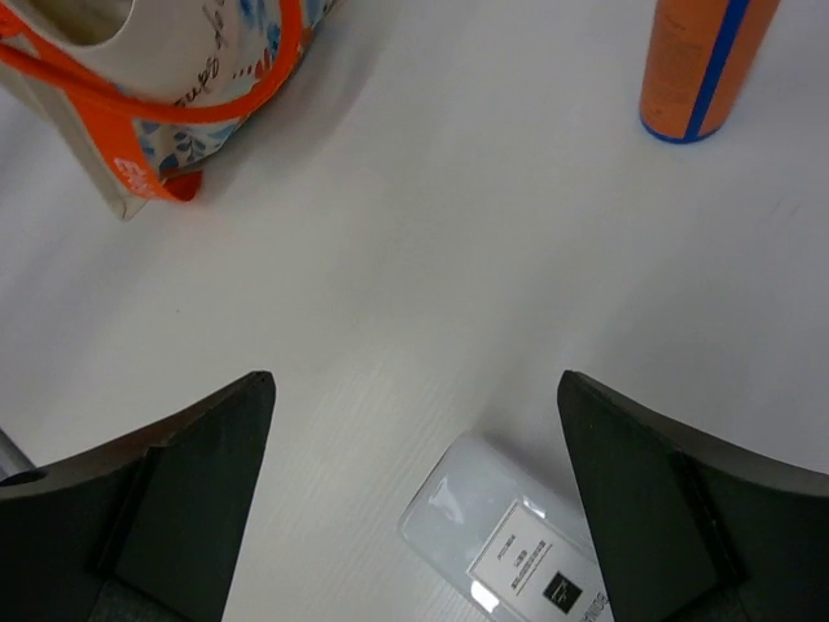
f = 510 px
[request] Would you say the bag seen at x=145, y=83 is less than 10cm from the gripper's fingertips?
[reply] no
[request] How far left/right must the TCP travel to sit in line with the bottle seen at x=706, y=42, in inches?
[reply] 5.6in to the right
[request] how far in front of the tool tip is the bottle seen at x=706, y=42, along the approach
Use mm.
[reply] 178mm
